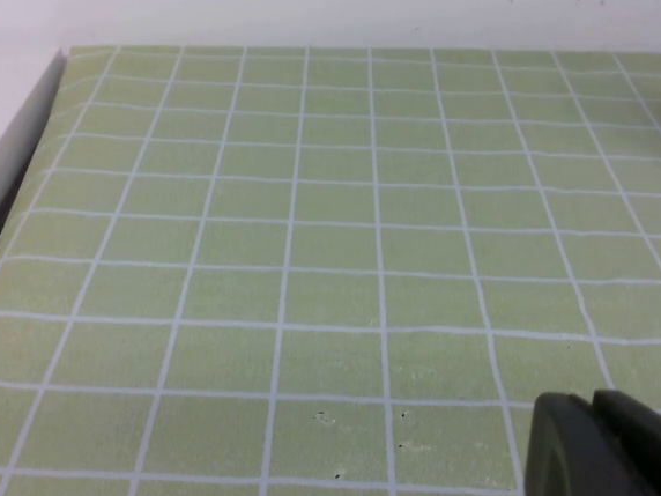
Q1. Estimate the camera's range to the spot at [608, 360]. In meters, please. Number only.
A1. 0.363

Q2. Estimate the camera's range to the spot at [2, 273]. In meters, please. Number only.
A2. 0.397

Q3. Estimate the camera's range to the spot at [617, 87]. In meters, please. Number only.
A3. 0.604

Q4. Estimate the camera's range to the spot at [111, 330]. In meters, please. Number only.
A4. 0.364

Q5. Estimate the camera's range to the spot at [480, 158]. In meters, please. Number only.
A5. 0.508

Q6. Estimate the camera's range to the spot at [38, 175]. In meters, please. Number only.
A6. 0.476

